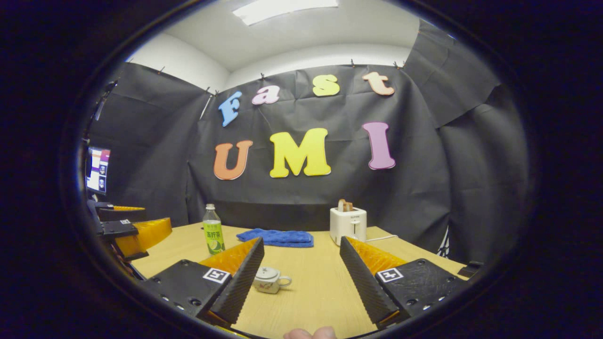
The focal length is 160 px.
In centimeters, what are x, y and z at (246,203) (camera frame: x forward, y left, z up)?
(88.0, 35.1, -21.4)

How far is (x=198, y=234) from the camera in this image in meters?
0.590

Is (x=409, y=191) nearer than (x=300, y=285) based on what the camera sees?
No

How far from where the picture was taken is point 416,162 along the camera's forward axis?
690mm

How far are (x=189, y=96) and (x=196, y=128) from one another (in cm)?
42.3

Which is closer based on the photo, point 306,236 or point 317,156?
point 306,236

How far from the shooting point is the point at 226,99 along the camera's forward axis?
1144 millimetres

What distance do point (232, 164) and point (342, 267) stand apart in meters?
0.937

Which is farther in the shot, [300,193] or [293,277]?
[300,193]

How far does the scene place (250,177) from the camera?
2.993ft

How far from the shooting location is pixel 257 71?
1673mm

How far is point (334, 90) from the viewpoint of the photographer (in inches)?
36.19

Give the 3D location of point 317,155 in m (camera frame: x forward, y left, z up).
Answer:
(0.852, -0.086, 0.119)

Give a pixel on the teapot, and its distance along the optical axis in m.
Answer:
(269, 279), 0.231 m

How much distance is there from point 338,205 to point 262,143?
0.646 m

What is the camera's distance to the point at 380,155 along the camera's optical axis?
74.2 centimetres

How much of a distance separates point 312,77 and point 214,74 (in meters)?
1.727

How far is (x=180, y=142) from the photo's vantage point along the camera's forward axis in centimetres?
90.9
